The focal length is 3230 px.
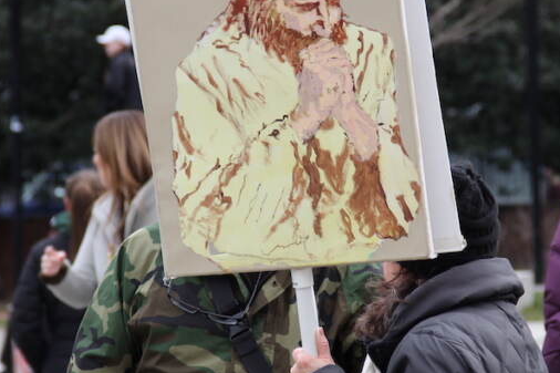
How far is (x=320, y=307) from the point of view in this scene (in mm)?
8091

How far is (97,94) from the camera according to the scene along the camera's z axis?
58.7m

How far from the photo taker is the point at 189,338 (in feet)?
25.8

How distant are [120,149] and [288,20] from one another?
4785 millimetres

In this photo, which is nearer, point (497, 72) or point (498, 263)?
point (498, 263)

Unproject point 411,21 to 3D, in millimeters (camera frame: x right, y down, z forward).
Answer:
(284, -357, 6992)

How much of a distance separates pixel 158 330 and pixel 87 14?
166ft

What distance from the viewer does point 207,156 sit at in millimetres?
7134

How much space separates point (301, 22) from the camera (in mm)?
7106

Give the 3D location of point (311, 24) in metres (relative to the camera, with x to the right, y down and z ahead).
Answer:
(0.07, -0.35, 7.09)

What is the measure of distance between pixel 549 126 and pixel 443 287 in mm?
51510

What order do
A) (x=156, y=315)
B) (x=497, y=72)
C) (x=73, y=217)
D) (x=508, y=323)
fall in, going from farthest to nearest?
(x=497, y=72) > (x=73, y=217) > (x=156, y=315) > (x=508, y=323)

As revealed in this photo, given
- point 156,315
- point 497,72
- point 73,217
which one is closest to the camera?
point 156,315

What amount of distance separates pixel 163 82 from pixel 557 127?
5129 centimetres

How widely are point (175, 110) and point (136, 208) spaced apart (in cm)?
466

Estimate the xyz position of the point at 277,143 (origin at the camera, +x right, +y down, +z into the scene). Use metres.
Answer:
(-0.01, -0.09, 7.06)

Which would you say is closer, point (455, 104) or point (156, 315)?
point (156, 315)

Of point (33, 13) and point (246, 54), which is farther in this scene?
point (33, 13)

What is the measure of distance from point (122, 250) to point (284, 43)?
1.26 m

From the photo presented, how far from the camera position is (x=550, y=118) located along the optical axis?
5848 centimetres

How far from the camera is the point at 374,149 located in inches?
273

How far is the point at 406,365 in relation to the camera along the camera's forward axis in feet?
21.2

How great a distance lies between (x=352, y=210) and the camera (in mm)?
6925
